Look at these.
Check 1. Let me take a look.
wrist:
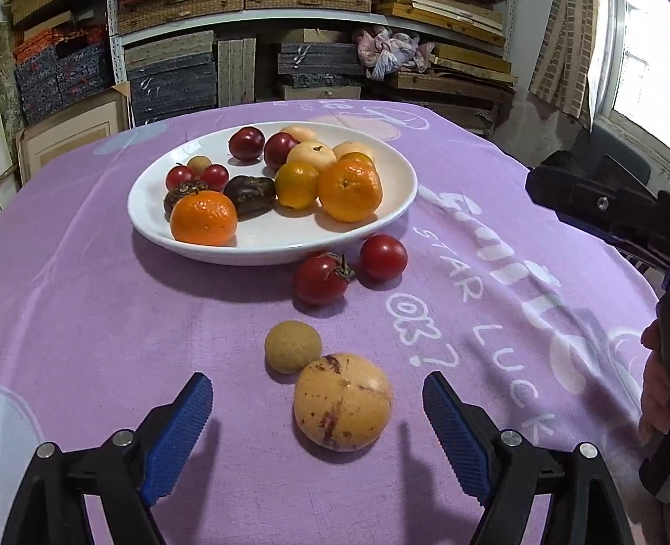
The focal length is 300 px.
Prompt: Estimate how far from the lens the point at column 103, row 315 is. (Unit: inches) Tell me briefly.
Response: Approximately 6.5 in.

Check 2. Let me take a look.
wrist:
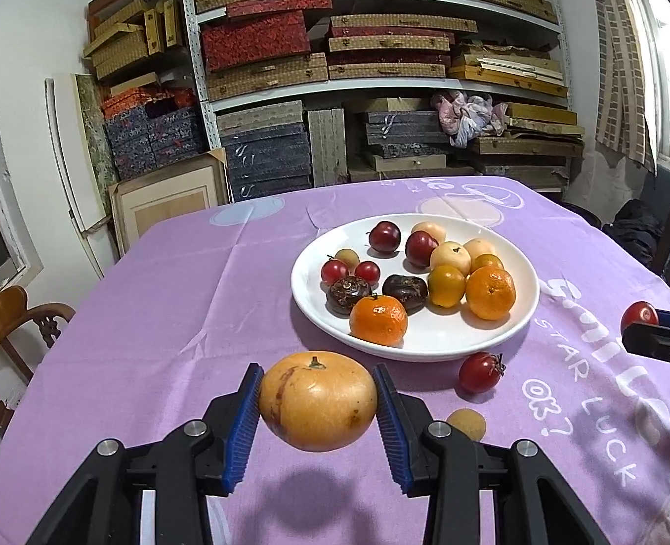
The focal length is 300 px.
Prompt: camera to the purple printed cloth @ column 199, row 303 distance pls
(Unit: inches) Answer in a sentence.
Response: I'd estimate 13.7 in.

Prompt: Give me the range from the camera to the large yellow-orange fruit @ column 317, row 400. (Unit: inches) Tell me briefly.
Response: Roughly 3.6 in.

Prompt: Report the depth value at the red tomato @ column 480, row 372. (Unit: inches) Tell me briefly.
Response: Looks like 7.5 in.

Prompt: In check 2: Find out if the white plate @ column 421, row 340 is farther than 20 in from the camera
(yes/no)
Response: no

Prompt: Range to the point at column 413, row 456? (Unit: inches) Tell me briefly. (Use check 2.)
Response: Roughly 2.7 in from the viewpoint.

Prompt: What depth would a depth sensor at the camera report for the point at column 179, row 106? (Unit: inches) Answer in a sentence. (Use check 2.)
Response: I'd estimate 49.2 in.

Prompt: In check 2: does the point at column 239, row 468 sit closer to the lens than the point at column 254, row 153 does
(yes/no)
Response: yes

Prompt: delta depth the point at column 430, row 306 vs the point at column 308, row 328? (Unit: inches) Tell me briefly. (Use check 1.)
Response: Something like 1.8 in.

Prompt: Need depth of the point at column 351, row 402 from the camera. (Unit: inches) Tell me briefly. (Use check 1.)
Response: Looks like 4.3 in.

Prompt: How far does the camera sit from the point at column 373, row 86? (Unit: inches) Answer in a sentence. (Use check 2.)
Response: The depth is 45.4 in.

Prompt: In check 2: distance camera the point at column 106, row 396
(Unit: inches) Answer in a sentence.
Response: I'd say 8.8 in.

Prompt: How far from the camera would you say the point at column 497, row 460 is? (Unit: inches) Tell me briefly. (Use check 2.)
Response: 2.6 in or so.

